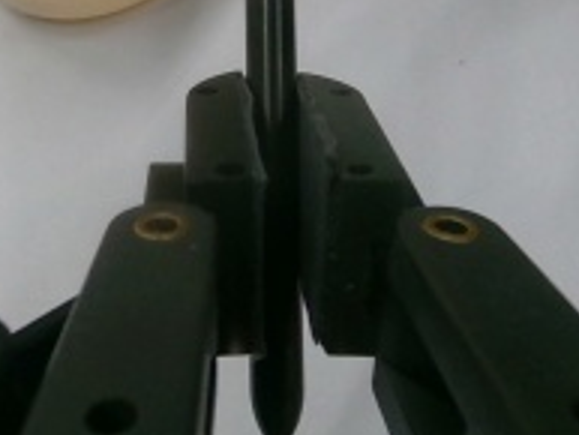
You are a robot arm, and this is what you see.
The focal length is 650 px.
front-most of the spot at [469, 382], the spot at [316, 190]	The spot at [469, 382]
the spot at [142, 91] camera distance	9.0 in
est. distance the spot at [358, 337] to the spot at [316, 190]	0.9 in
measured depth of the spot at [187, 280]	2.8 in
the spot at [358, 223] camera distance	3.5 in
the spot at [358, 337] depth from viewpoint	3.7 in
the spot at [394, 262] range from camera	3.2 in
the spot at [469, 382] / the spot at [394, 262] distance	0.8 in
